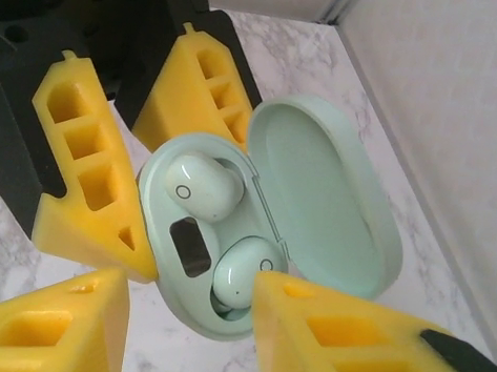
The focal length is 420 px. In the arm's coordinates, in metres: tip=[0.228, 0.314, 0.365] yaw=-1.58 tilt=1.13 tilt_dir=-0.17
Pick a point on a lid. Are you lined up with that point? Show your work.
Lid: pixel (332, 218)
Where the gripper would land if it went straight down: (167, 307)
Offset right in the image ≈ 0.042 m
Offset up in the image ≈ 0.023 m
Image right, in the arm's axes = (cos(yaw), sin(yaw)) = (cos(-1.58), sin(-1.58)) = (-0.009, -1.000)
Image up, in the arm's axes = (-sin(yaw), cos(yaw)) = (1.000, -0.009)
Move = offset right × image right + offset up × image up = 0.042 × (-0.009, -1.000) + 0.023 × (1.000, -0.009) = (0.023, -0.042) m
Goal = tip + move = (0.228, 0.314) + (0.023, -0.042) = (0.251, 0.272) m
Length of the move = √(0.023² + (-0.042)²) = 0.048 m
Lined up (within 0.02 m)? 0.048 ≥ 0.02, so no
